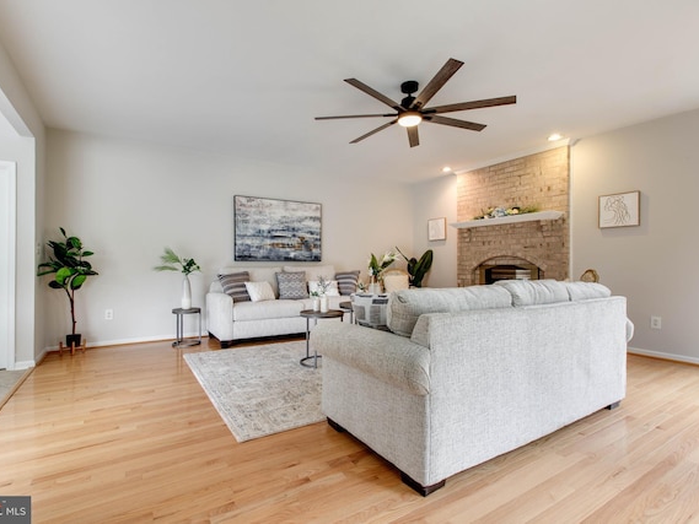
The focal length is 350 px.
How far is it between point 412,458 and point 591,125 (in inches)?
170

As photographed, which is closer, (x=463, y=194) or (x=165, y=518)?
(x=165, y=518)

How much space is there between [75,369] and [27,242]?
1314 millimetres

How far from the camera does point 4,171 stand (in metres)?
3.27

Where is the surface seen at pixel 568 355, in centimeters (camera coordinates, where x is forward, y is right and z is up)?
(212, 128, -55)

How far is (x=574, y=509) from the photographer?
1.50m

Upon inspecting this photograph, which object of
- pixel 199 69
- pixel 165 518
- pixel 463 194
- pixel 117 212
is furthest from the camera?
pixel 463 194

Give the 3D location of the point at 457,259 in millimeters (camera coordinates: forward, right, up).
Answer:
(6133, 1847, 42)

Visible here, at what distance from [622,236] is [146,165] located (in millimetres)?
5883

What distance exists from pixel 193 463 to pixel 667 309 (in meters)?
4.74

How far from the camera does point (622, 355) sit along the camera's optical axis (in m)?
2.54

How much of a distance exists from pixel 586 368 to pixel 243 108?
3.58 metres

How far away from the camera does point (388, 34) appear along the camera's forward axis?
2414mm

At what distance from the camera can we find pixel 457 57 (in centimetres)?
267

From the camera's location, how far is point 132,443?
197cm

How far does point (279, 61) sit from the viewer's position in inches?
107

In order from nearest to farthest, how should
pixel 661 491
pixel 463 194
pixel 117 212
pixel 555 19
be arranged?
pixel 661 491 < pixel 555 19 < pixel 117 212 < pixel 463 194

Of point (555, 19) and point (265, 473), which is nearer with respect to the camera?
point (265, 473)

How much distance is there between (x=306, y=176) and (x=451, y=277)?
9.99 feet

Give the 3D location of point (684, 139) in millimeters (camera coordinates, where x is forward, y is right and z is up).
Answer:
(3771, 3464, 1270)

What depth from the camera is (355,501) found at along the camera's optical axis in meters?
1.52

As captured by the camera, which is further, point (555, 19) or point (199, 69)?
point (199, 69)

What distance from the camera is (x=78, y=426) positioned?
7.11ft
